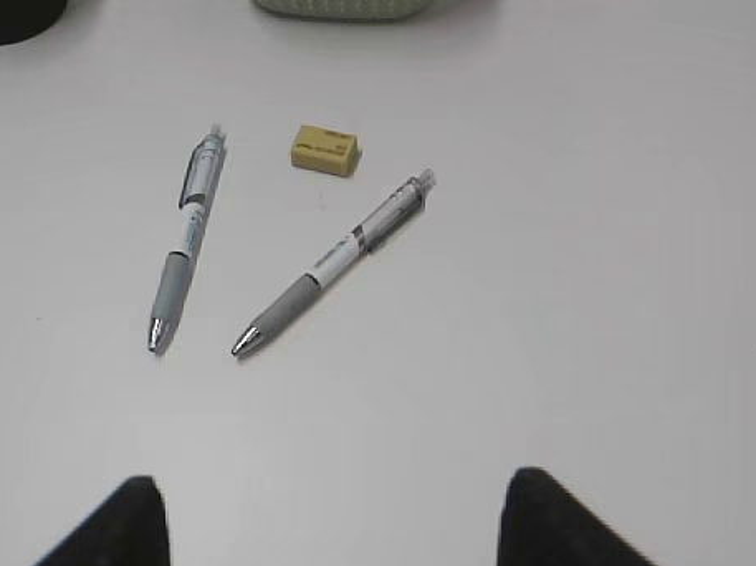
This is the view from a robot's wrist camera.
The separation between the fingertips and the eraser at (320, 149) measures 0.343 m.
